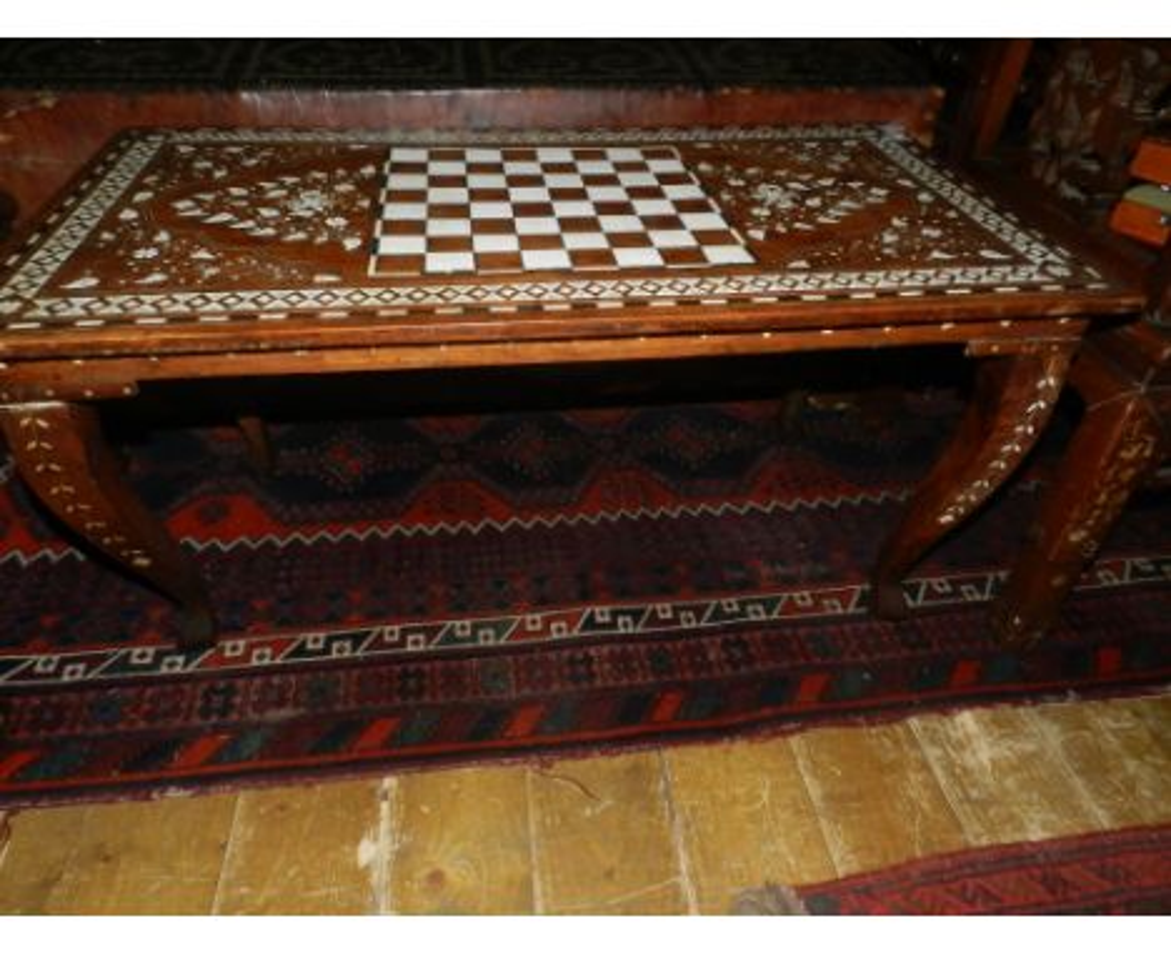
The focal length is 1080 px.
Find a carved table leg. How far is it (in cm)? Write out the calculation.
Position in the image: (974, 461)
Edges: (874, 609), (1054, 346)
Size in the image = sqrt((1054 - 874)^2 + (609 - 346)^2) = 319 px
True size: about 30.0 cm
Depth = focal length * true size / size in the image = 1080 * 30.0 / 319 = 101.6 cm
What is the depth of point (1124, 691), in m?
1.13
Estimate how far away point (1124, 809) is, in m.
1.02
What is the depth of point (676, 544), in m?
1.28
